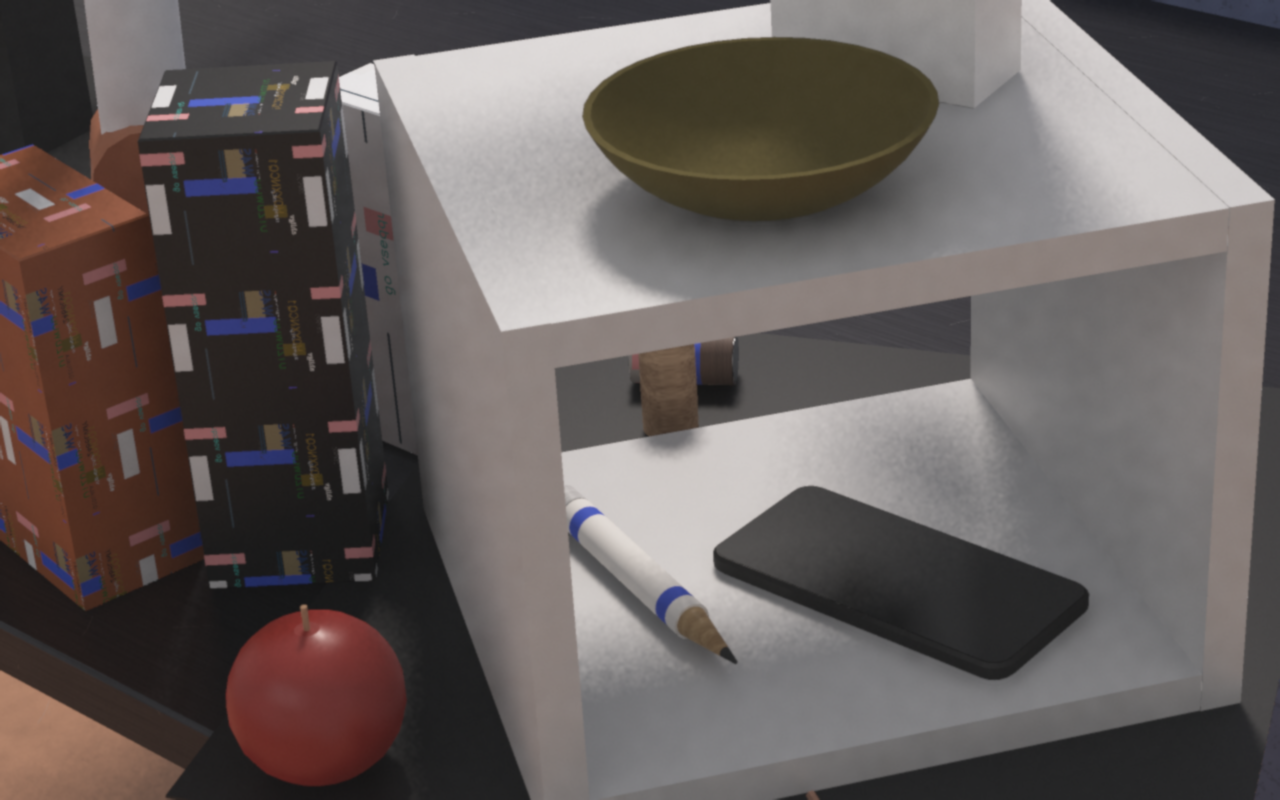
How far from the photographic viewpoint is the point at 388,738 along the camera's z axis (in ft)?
3.322

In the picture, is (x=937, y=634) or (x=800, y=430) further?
(x=800, y=430)

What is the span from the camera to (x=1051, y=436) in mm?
1148

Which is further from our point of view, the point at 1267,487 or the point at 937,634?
the point at 1267,487

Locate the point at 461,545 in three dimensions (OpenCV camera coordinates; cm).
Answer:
(-7.2, 5.9, 108.7)

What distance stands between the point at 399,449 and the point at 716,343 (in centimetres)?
15.8

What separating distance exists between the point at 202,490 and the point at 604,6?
68.8 cm

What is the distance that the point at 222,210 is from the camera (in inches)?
41.85

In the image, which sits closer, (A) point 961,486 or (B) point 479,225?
(B) point 479,225

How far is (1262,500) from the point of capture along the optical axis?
3.828ft

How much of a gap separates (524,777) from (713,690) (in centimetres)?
8.1

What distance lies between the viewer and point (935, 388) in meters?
1.235

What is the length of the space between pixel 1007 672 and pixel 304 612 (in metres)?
0.270

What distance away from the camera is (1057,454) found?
114.5 cm

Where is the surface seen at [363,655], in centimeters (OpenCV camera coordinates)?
(-10.4, 9.6, 100.4)

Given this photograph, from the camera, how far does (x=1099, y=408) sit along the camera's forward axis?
1.087 metres

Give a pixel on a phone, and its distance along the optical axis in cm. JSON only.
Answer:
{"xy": [903, 581], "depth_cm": 108.2}

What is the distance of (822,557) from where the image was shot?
110.1 cm
